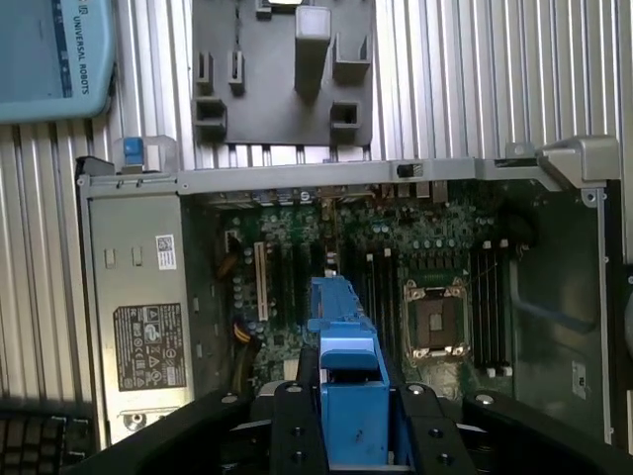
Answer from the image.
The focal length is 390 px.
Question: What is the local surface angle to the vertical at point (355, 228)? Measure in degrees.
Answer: 85

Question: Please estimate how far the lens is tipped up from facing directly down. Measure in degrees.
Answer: 5

